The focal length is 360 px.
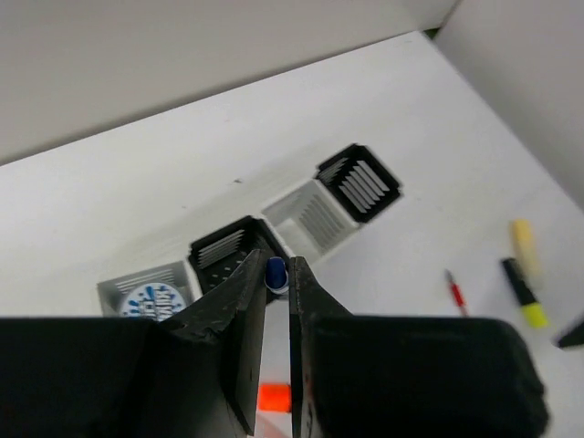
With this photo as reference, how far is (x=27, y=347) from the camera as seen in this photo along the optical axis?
0.032 m

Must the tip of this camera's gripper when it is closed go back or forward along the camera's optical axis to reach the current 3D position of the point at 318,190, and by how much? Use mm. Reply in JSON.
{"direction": "forward", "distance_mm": 249}

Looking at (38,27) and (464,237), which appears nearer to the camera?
(38,27)

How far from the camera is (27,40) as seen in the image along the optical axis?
0.320 metres

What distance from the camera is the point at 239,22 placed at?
1.461ft

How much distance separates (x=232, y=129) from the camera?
52.3 centimetres

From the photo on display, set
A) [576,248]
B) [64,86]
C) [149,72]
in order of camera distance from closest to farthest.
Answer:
[64,86]
[149,72]
[576,248]

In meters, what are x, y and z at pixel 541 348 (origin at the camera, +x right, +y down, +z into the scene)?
(0.357, 0.180, 0.507)

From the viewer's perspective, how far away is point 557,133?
26.12 inches

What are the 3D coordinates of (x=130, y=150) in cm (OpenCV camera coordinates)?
(-21.2, -9.5, 46.9)

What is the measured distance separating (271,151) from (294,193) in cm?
14.8

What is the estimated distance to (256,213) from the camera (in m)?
0.365

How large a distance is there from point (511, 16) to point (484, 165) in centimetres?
28.2

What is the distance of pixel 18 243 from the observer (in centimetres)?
39.2

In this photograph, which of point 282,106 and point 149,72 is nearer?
point 149,72

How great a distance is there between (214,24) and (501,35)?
559 mm

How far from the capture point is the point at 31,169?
0.426 meters

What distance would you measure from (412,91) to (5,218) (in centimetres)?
64.6

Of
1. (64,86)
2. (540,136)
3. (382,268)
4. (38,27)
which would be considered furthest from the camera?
(540,136)

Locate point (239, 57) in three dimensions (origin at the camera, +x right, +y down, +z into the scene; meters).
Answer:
(-0.074, -0.233, 0.505)

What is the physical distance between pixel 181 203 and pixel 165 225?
36mm

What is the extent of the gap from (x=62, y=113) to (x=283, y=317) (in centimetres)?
35.2

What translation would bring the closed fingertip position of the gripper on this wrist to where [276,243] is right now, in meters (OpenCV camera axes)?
(-0.009, 0.004, 0.207)

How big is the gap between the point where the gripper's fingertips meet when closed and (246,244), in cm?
27.3

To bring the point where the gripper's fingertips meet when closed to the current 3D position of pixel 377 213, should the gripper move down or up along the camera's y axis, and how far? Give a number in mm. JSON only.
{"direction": "up", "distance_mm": 26}

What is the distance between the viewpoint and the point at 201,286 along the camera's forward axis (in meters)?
0.323

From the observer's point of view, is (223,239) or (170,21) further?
(170,21)
